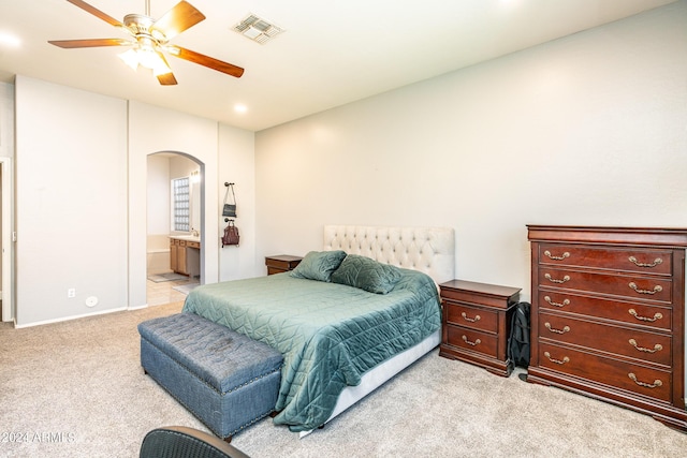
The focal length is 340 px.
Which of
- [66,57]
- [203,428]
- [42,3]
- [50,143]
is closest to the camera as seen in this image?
[203,428]

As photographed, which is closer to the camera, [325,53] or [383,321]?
[383,321]

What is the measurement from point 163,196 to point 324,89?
6183 mm

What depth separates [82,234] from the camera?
4.35 m

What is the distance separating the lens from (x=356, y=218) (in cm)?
461

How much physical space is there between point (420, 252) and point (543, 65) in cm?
214

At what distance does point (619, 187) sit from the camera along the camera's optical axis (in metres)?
2.72

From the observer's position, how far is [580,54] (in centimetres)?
290

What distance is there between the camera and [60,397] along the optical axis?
8.13 feet

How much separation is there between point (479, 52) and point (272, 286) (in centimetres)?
309

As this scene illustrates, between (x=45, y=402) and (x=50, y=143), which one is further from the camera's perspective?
(x=50, y=143)

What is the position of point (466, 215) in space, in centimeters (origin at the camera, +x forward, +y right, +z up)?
(358, 131, 15)

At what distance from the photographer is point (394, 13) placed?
2.64 metres

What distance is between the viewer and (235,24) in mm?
2793

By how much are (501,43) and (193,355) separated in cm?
362

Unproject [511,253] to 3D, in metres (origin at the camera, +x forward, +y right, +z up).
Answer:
(3.27, 1.64, -0.24)

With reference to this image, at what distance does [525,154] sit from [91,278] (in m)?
5.39

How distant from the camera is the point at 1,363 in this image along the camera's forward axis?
3027 mm

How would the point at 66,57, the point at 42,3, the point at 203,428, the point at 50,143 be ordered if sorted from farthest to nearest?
the point at 50,143 → the point at 66,57 → the point at 42,3 → the point at 203,428

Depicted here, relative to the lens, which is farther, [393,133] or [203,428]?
[393,133]

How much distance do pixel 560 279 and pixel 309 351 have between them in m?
2.04

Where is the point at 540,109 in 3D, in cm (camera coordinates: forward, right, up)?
(310, 182, 110)

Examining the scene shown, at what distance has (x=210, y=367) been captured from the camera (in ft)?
6.71
